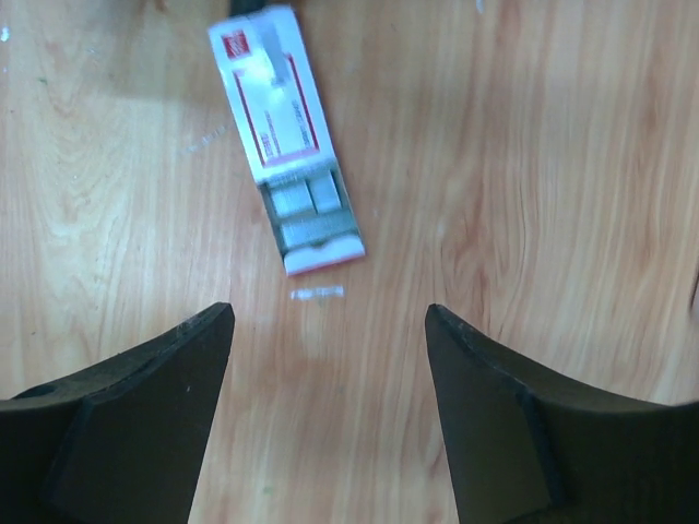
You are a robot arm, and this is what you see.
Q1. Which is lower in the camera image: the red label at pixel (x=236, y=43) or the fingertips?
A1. In the camera image, the fingertips appear lower than the red label at pixel (x=236, y=43).

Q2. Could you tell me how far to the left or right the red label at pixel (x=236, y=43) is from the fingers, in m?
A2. Lining my fingers up with the red label at pixel (x=236, y=43) takes a sideways move of 0.041 meters left.

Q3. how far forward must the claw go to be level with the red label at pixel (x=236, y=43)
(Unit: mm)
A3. The approach depth from the fingertips to the red label at pixel (x=236, y=43) is about 108 millimeters.

